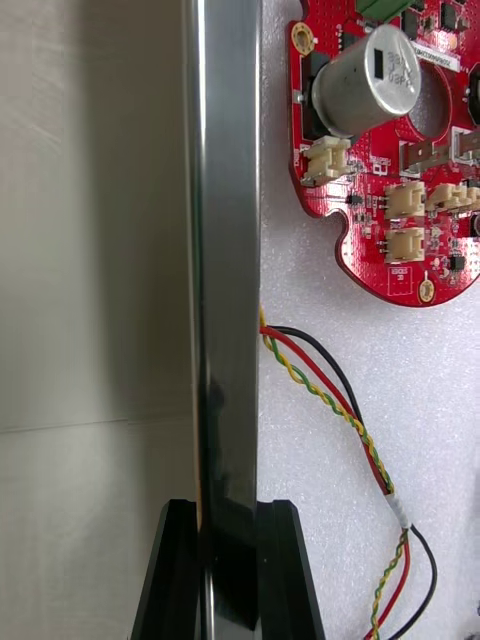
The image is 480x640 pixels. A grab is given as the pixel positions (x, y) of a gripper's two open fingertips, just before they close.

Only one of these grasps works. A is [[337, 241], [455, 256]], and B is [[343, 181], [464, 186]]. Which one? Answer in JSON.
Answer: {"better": "A", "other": "slips"}

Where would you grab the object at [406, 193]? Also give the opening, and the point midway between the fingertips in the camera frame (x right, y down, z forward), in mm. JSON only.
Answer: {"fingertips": [[391, 165], [412, 280]], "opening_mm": 39, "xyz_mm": [57, -31, 130]}

